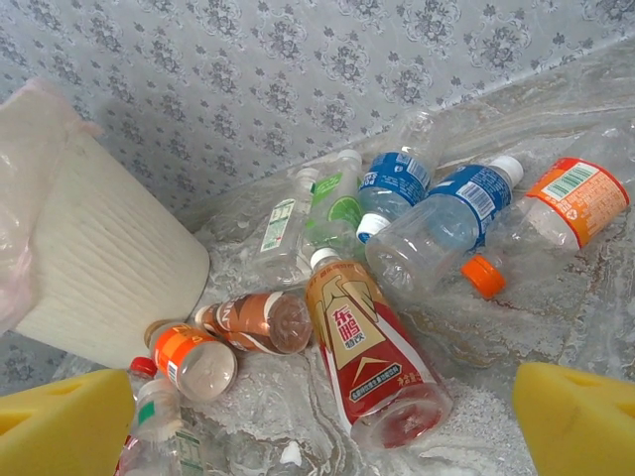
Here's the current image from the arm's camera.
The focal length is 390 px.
Q1. For my depth test, please say which of pixel (50,57) and the orange-label bottle at pixel (571,198) is the farther object.
[a] the orange-label bottle at pixel (571,198)
[b] pixel (50,57)
A1. b

Q2. For my depth test, please say which of pixel (443,142) and the orange-capped bottle at pixel (193,362) is the farther object.
[a] pixel (443,142)
[b] the orange-capped bottle at pixel (193,362)
A2. a

Q3. For my depth test, please say which of pixel (485,288) and pixel (5,201) is the farther object.
[a] pixel (5,201)
[b] pixel (485,288)
A3. a

Q4. For my depth test, please say which of pixel (189,276) and pixel (19,189) is the farther object.
[a] pixel (19,189)
[b] pixel (189,276)
A4. b

